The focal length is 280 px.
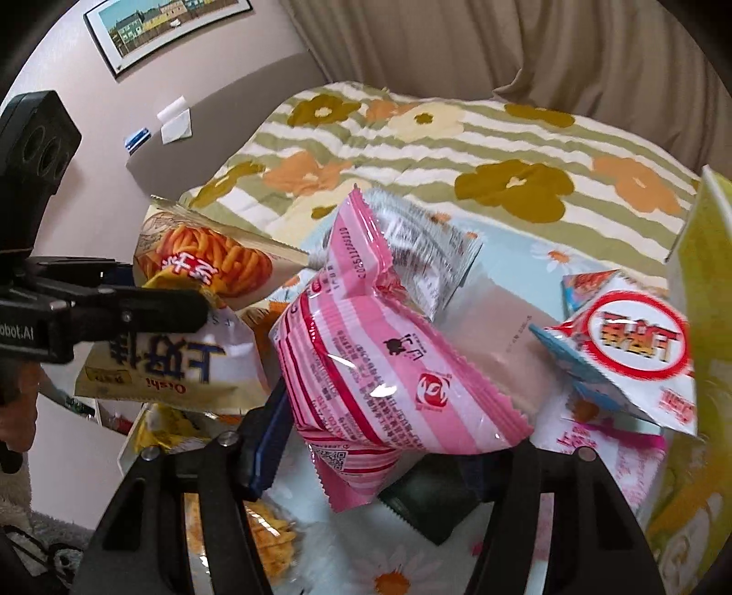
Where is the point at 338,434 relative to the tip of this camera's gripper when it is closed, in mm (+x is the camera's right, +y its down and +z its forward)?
(-9, 0, -51)

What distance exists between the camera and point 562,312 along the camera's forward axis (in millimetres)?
177

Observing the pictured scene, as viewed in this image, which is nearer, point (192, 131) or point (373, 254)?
point (373, 254)

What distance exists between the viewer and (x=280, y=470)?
0.180 meters

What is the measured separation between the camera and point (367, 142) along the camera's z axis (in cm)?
83.6

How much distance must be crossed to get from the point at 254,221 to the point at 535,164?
0.738m

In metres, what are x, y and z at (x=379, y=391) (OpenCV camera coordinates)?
(0.004, 0.022, 0.077)

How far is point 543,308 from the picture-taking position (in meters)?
0.184

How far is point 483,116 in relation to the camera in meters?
0.729

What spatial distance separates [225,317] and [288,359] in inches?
1.80

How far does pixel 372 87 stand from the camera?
1.093 m

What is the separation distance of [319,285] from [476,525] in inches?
6.41

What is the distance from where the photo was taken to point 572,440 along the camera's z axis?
4.73 inches

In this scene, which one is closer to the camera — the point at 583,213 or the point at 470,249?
the point at 470,249

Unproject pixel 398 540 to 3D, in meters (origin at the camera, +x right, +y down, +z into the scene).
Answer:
(0.020, 0.142, 0.132)

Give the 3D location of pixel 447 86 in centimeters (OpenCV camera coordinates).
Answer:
(38.8, -108.2, 97.9)

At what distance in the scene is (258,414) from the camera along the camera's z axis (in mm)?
89

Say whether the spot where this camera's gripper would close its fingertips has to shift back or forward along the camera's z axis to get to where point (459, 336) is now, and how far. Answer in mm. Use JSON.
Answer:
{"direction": "forward", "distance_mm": 37}

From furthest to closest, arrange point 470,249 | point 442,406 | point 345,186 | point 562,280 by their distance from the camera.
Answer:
point 345,186 → point 470,249 → point 562,280 → point 442,406

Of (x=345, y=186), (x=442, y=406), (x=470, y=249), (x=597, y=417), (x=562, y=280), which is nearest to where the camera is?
(x=442, y=406)

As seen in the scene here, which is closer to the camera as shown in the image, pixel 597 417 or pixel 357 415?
pixel 357 415

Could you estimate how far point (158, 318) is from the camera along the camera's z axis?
92 mm

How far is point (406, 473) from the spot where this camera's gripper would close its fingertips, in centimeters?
7.4

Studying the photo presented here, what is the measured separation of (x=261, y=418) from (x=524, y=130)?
99.3 cm

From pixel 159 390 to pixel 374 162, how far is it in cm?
79.7

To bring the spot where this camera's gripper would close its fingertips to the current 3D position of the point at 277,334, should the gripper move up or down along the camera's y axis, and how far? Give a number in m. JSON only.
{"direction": "up", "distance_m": 0.027}

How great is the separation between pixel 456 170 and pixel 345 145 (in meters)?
0.459
